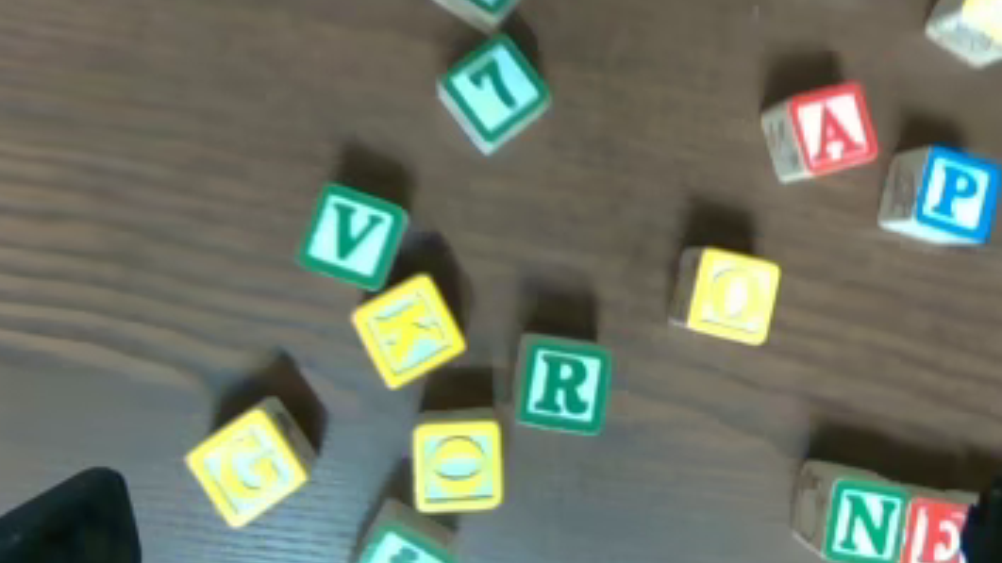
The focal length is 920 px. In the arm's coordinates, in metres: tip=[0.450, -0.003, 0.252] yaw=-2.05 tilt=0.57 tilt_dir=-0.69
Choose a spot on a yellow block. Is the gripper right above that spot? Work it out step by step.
Yellow block: pixel (409, 329)
Spot straight below the gripper: (453, 363)
Error right in the picture ~ -0.016 m
Error up in the picture ~ 0.012 m
Picture right, in the arm's axes = (cos(yaw), sin(yaw)) = (cos(-2.05), sin(-2.05)) = (-0.461, -0.887)
Picture up, in the arm's axes = (-sin(yaw), cos(yaw)) = (0.887, -0.461)
Move = error right * picture right + error up * picture up = -0.016 * (-0.461, -0.887) + 0.012 * (0.887, -0.461) = (0.018, 0.009) m
New position = tip + move = (0.450, -0.003) + (0.018, 0.009) = (0.468, 0.006) m
Distance to move = sqrt(0.018**2 + 0.009**2) = 0.02012 m
Lined up (within 0.02 m)? 0.02012 >= 0.02, so no
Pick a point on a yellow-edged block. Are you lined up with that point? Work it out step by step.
Yellow-edged block: pixel (250, 462)
Spot straight below the gripper: (453, 363)
Error right in the picture ~ -0.068 m
Error up in the picture ~ -0.033 m
Picture right, in the arm's axes = (cos(yaw), sin(yaw)) = (cos(-2.05), sin(-2.05)) = (-0.461, -0.887)
Picture up, in the arm's axes = (-sin(yaw), cos(yaw)) = (0.887, -0.461)
Move = error right * picture right + error up * picture up = -0.068 * (-0.461, -0.887) + (-0.033) * (0.887, -0.461) = (0.002, 0.076) m
New position = tip + move = (0.450, -0.003) + (0.002, 0.076) = (0.452, 0.073) m
Distance to move = sqrt(0.002**2 + 0.076**2) = 0.076 m
Lined up (within 0.02 m)? 0.076 >= 0.02, so no
